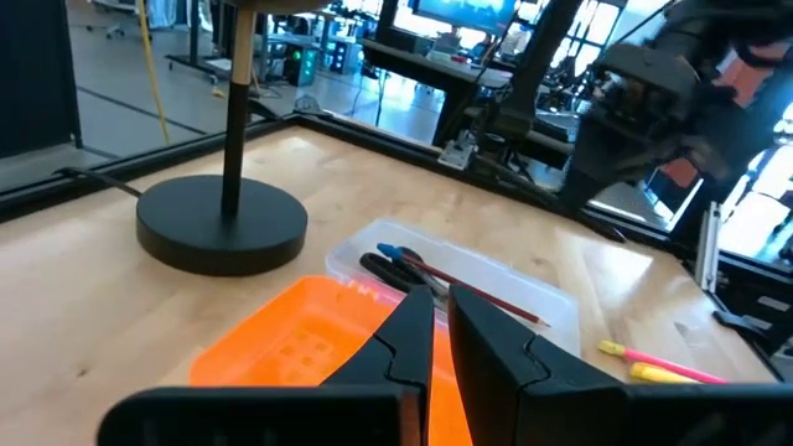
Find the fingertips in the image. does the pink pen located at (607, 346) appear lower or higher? Lower.
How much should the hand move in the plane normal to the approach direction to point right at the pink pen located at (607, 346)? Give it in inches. Right by 7.5 in, then down by 7.3 in.
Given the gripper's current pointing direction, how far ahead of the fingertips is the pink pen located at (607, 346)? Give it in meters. 0.227 m.
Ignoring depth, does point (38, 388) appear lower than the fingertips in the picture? Yes.
